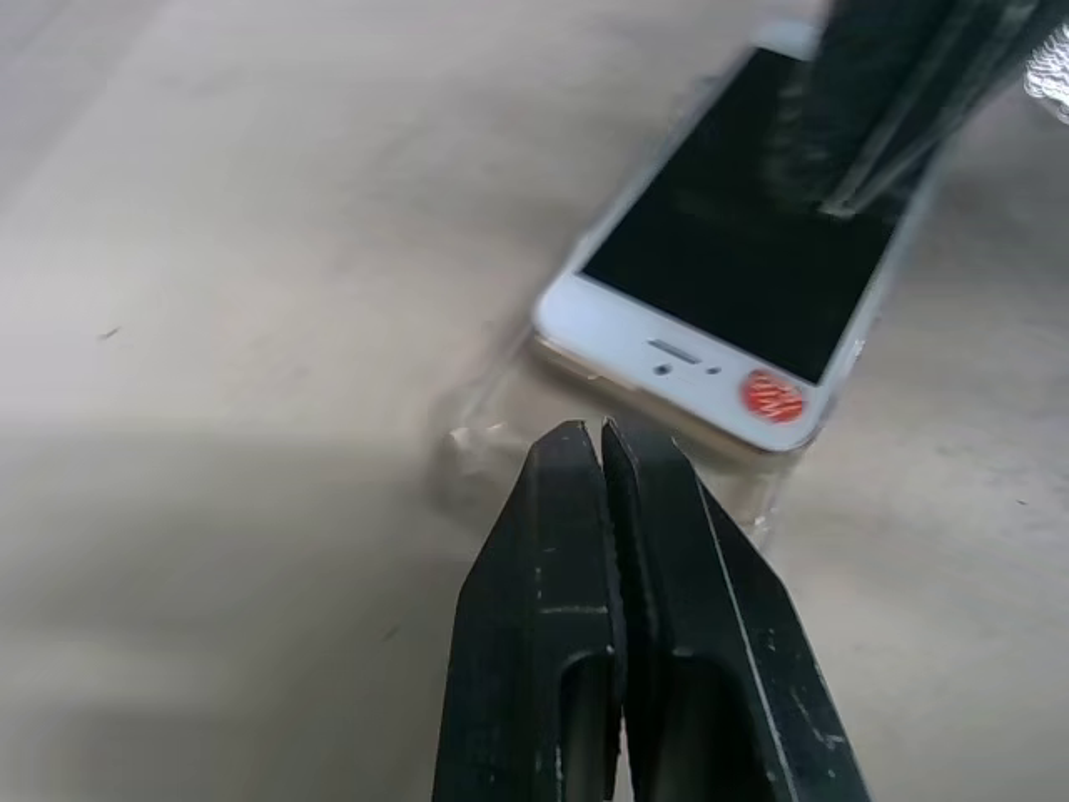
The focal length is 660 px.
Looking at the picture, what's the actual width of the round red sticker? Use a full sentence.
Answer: The real-world width of the round red sticker is close to 1 centimeter.
